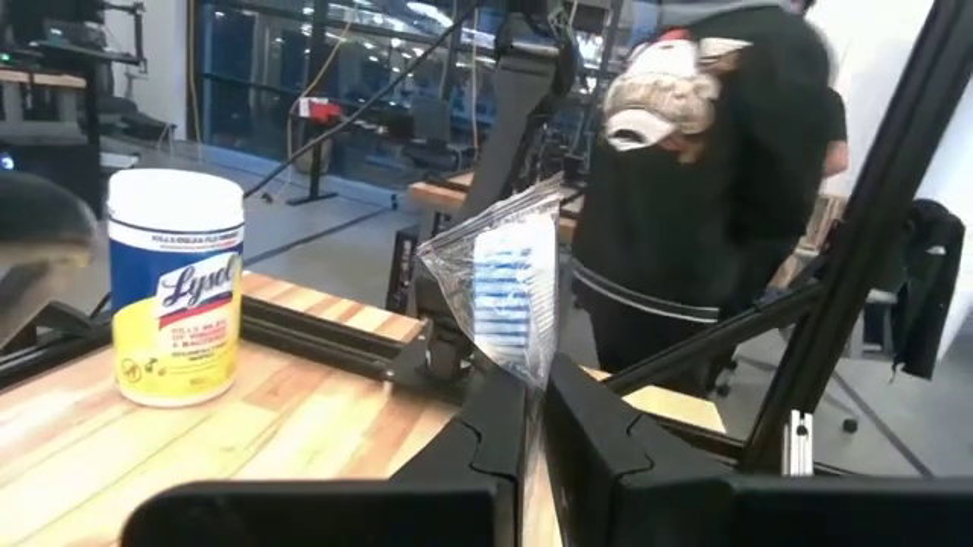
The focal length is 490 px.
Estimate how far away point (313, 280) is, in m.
2.88
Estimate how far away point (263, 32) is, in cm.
428.3
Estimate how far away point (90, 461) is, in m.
0.40
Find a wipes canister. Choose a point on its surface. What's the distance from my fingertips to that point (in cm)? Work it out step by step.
Where the fingertips would meet: pixel (535, 364), depth ≈ 11.0 cm
Wipes canister: pixel (174, 207), depth ≈ 41.7 cm
Forward = object depth − fingertip depth = 41.7 − 11.0 = 30.7 cm
Right of the fingertips ≈ -28.0 cm
Down from the fingertips ≈ -8.0 cm
Total distance = √(forward² + right² + down²) = √(30.7² + (-28.0)² + (-8.0)²) = 42.3 cm
